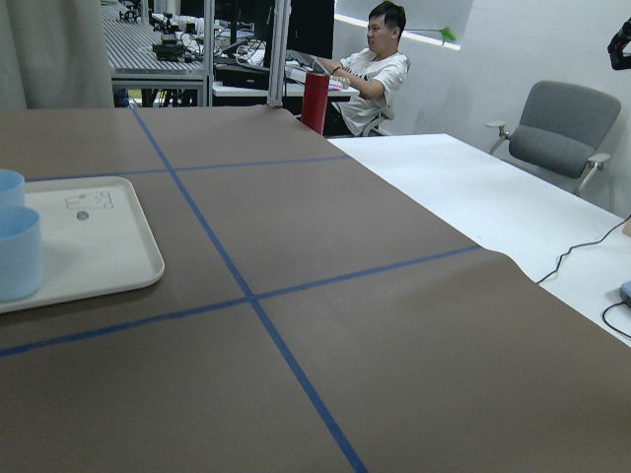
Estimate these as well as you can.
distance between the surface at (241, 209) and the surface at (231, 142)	32.1 cm
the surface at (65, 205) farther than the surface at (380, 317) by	13.7 cm
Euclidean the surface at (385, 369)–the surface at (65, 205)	53.0 cm
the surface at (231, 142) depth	101.4 cm
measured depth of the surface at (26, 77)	148.1 cm
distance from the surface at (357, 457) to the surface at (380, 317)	19.1 cm
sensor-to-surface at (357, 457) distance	38.5 cm
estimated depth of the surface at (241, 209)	74.6 cm
